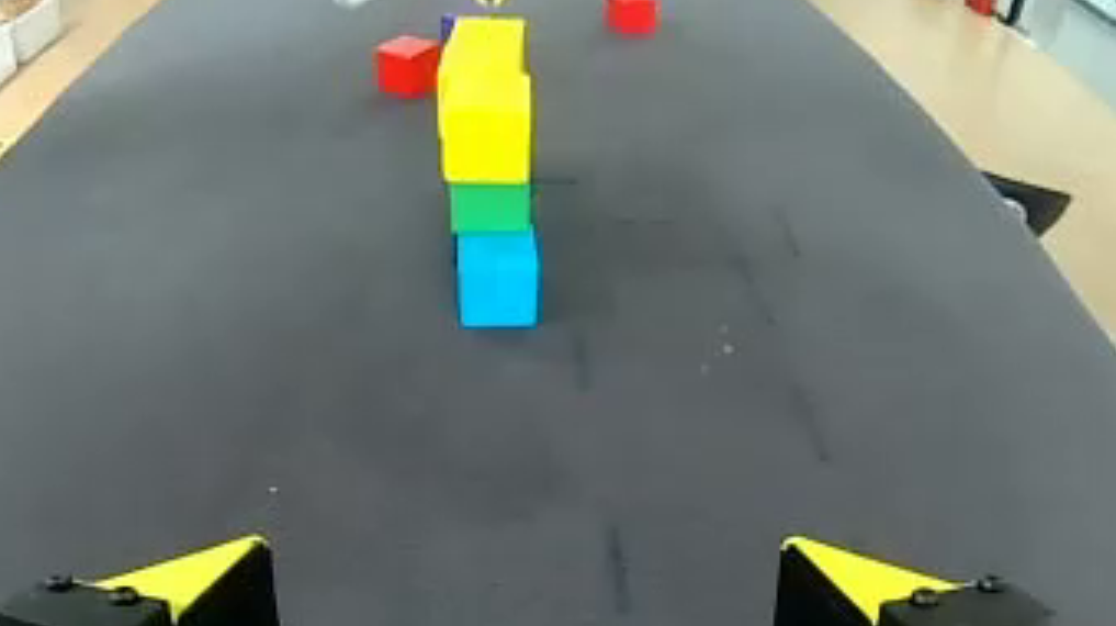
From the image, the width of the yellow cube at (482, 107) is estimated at 3.0 centimeters.
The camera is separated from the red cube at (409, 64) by 41.0 centimeters.
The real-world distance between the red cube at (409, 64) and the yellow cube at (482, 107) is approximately 20.9 centimeters.
